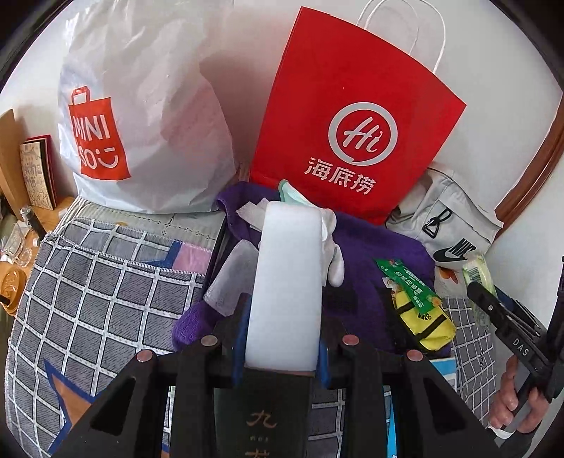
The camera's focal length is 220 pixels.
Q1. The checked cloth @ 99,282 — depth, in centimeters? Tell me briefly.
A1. 17.7 cm from the camera.

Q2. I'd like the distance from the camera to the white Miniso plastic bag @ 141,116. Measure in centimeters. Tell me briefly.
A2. 12.0 cm.

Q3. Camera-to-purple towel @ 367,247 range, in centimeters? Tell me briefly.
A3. I'd estimate 32.2 cm.

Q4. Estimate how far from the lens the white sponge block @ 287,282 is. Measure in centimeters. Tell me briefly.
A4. The white sponge block @ 287,282 sits about 9.0 cm away.

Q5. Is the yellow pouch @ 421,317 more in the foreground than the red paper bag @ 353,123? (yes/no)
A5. no

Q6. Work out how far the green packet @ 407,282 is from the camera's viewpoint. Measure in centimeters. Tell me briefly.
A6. Roughly 27.8 cm from the viewpoint.

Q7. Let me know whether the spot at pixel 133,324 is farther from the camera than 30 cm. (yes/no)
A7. no

